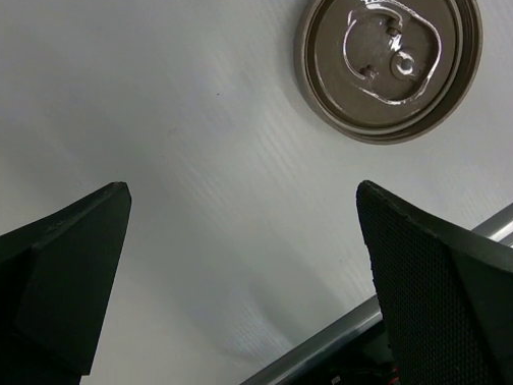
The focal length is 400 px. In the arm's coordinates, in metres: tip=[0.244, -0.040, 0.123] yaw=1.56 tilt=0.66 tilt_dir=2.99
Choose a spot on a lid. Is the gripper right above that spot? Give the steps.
Lid: pixel (389, 46)
Spot straight below the gripper: (224, 134)
Gap right in the image ~ 0.105 m
Gap up in the image ~ 0.054 m
Image right, in the arm's axes = (cos(yaw), sin(yaw)) = (cos(1.56), sin(1.56)) = (0.011, 1.000)
Image up, in the arm's axes = (-sin(yaw), cos(yaw)) = (-1.000, 0.011)
Move = gap right * image right + gap up * image up = 0.105 * (0.011, 1.000) + 0.054 * (-1.000, 0.011) = (-0.053, 0.106) m
New position = tip + move = (0.244, -0.040) + (-0.053, 0.106) = (0.191, 0.066) m
Distance to move = sqrt((-0.053)**2 + 0.106**2) = 0.119 m
Lined up (within 0.02 m)? 0.119 >= 0.02, so no
